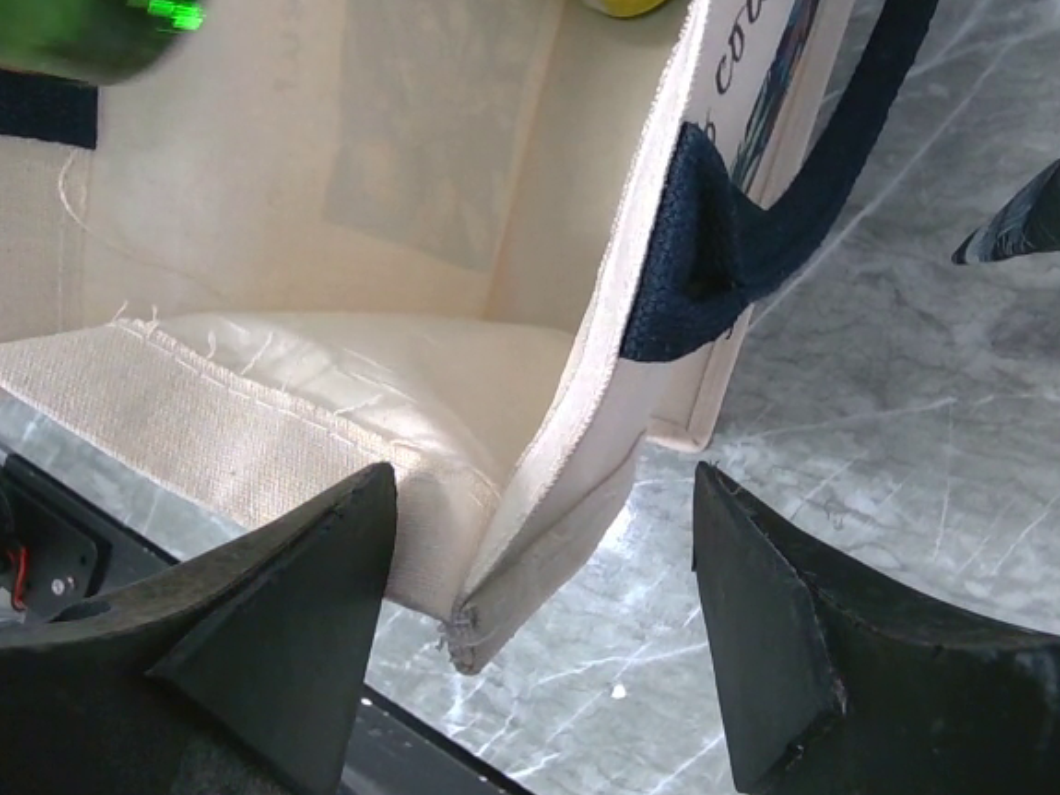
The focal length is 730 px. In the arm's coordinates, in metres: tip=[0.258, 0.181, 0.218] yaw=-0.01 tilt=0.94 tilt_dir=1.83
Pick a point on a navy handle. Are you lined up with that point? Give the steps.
Navy handle: pixel (723, 251)
Spot straight below the gripper: (540, 479)
Gap right in the image ≈ 0.042 m
Gap up in the image ≈ 0.040 m
Image right, in the arm's axes = (cos(yaw), sin(yaw)) = (cos(-0.01), sin(-0.01)) = (1.000, -0.010)
Image up, in the arm's axes = (-sin(yaw), cos(yaw)) = (0.010, 1.000)
Move = gap right · image right + gap up · image up = 0.042 · (1.000, -0.010) + 0.040 · (0.010, 1.000) = (0.042, 0.040) m
New position = tip + move = (0.258, 0.181) + (0.042, 0.040) = (0.300, 0.221) m
Length of the move = √(0.042² + 0.040²) = 0.058 m
Lined up (within 0.02 m)? 0.058 ≥ 0.02, so no
